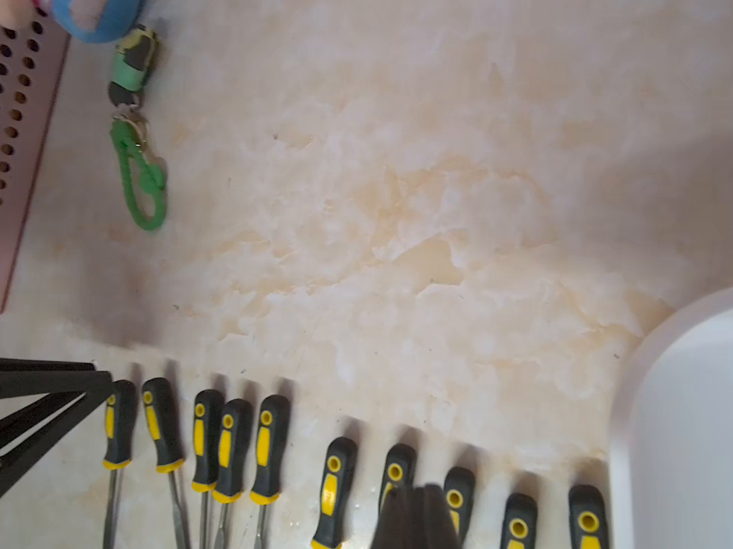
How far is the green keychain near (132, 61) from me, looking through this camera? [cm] ~28.9 cm
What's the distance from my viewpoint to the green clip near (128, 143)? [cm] ~30.2 cm
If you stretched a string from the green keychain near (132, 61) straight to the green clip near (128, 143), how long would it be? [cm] ~5.7 cm
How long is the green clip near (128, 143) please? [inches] ~3.5 in
